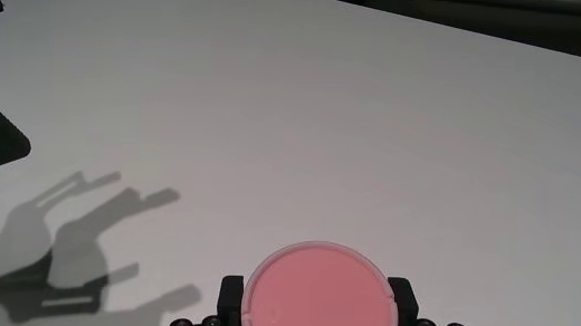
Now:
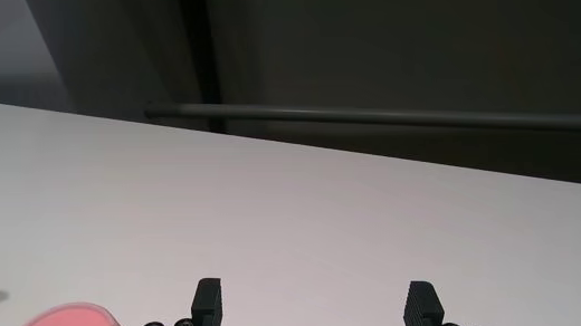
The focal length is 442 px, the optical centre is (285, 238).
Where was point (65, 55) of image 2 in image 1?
out of view
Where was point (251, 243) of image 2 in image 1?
[463, 175]
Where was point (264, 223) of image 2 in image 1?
[478, 150]
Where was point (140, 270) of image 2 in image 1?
[326, 189]
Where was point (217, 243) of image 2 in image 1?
[419, 168]
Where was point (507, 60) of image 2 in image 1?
out of view
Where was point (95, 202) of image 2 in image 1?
[265, 94]
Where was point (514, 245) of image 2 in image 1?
out of view
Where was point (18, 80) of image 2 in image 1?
out of view
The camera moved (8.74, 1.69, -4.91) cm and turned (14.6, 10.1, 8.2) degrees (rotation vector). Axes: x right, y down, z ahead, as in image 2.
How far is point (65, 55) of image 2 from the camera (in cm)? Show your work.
Match in image 1: out of view, so can't triangulate
Depth ~ 57.9 cm
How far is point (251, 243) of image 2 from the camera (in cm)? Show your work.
Match in image 1: (463, 175)
Lens distortion: small
With the camera's turn undone = (463, 175) rotated by (-14.6, -10.1, -8.2) degrees = (374, 271)
Parallax in x = 374 - 251 = 123 px
Pixels from centre = 374 - 285 = 89 px
Depth = (focal length * move right - pixels from centre * move ahead) / parallax = (442 * 8.74 - 89 * (-4.91)) / 123 = (3863.08 - (-436.99)) / 123 = 4300.07 / 123 = 35.0 cm
